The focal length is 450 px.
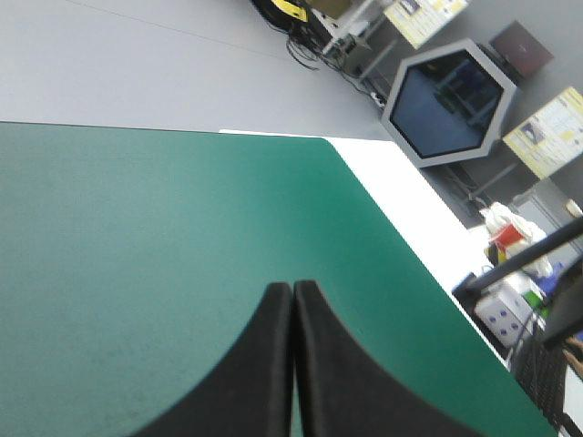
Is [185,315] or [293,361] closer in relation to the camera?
[293,361]

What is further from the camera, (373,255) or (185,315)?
(373,255)

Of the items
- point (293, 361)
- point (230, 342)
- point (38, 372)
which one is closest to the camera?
point (293, 361)

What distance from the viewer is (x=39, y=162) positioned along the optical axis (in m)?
0.462

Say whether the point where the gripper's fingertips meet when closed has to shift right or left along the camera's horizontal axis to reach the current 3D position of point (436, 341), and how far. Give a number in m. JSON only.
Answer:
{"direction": "right", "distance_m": 0.234}

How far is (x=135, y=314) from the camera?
0.417 m

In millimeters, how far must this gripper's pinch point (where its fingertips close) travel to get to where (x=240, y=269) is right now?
432

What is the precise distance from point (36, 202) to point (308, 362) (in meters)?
0.424

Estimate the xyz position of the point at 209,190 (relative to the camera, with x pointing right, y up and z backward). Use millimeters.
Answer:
(-106, 7, -606)

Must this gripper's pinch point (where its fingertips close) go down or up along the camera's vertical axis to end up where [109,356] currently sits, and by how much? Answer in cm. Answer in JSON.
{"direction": "down", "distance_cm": 10.2}

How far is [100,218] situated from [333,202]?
1.461ft

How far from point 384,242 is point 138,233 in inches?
19.54

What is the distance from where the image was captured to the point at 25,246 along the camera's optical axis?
394mm

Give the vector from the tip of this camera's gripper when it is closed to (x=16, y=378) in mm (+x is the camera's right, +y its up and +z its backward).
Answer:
(-196, -99, -206)

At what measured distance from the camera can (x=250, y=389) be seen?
0.071 m

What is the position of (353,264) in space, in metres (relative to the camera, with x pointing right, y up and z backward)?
(0.105, -0.109, -0.718)

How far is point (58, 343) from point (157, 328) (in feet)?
0.283

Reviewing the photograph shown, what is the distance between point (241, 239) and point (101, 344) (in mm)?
233

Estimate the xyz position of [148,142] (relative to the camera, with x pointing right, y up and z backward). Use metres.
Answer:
(-0.182, 0.070, -0.591)

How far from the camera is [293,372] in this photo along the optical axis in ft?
0.352

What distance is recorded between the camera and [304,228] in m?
0.696

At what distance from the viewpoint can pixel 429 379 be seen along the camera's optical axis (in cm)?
64.1

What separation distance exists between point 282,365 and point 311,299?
0.026 meters

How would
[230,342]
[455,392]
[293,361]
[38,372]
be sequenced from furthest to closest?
[455,392] > [230,342] > [38,372] > [293,361]

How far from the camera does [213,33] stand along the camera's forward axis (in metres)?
3.402

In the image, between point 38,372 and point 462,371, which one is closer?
point 38,372

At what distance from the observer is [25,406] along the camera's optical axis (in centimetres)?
31.8
